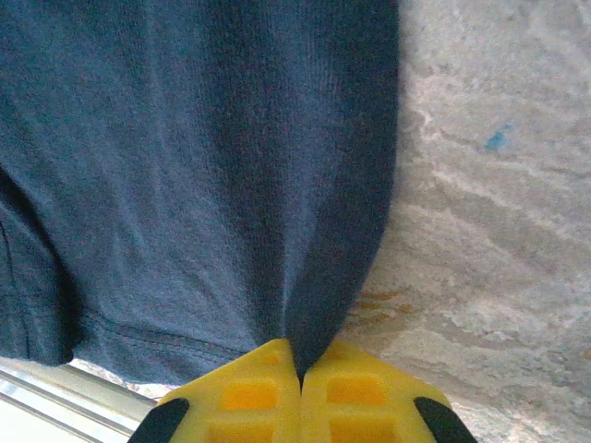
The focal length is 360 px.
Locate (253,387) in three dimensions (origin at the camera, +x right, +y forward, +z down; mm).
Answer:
(-9, 71, 33)

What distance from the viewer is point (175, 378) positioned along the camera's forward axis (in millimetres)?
142

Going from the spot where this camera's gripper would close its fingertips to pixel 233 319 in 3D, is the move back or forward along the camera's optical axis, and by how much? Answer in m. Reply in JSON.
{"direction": "forward", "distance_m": 0.020}

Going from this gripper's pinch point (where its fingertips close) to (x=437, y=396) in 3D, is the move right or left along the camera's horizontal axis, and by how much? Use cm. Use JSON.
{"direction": "right", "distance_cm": 2.4}

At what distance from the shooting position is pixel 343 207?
7.6 centimetres

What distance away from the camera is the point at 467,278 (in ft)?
0.24

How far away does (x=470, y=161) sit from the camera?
0.06 meters

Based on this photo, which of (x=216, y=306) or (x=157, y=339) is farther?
(x=157, y=339)

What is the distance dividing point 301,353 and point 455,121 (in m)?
0.06

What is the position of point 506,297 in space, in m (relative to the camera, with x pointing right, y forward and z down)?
(0.042, 0.072, 0.015)

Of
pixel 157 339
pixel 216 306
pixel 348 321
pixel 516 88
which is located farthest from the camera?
pixel 157 339

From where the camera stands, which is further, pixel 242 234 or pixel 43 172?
pixel 43 172

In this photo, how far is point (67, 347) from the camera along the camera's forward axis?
0.551ft

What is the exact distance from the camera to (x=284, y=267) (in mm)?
95

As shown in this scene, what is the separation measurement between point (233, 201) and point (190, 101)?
2.5 centimetres

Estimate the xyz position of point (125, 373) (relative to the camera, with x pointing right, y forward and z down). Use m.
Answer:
(-0.075, 0.156, 0.066)

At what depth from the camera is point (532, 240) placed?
65 millimetres

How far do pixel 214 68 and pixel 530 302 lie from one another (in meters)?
0.08

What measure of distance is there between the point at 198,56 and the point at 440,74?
49 millimetres

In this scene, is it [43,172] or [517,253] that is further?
[43,172]

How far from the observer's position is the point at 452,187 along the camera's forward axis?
0.07 m

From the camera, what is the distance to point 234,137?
0.08 metres

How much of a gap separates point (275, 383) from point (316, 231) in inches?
1.29

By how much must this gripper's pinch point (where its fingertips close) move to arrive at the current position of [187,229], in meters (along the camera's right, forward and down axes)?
(-0.032, 0.010, -0.033)

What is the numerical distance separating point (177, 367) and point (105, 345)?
0.04 meters

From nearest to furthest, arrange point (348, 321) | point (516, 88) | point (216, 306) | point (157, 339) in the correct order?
1. point (516, 88)
2. point (348, 321)
3. point (216, 306)
4. point (157, 339)

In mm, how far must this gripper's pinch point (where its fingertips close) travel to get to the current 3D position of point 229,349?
39
